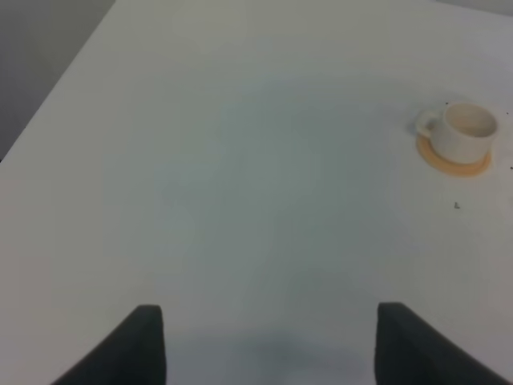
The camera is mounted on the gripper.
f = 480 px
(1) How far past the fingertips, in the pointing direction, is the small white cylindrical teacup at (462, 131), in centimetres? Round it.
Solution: 37 centimetres along the approach axis.
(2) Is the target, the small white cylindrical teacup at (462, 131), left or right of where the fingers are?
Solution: The small white cylindrical teacup at (462, 131)? right.
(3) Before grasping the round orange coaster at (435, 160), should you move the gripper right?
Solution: Yes.
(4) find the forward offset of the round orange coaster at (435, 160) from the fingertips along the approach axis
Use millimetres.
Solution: I'd say 357 millimetres.
